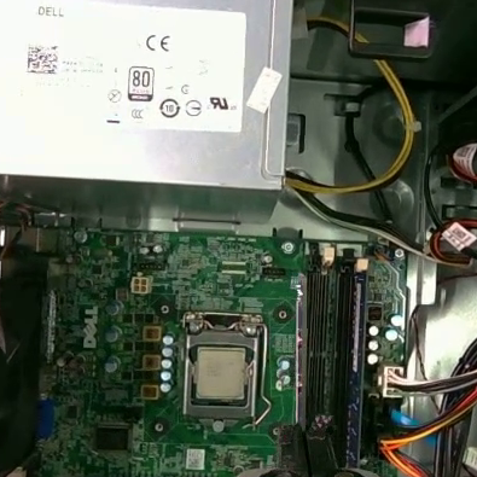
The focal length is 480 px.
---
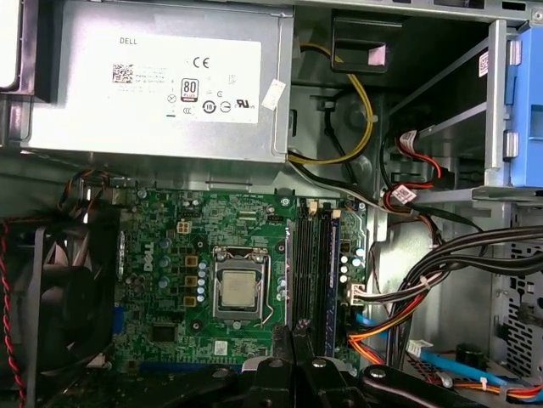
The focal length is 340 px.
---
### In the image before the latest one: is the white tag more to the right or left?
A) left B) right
B

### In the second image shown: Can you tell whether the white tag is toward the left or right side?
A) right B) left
A

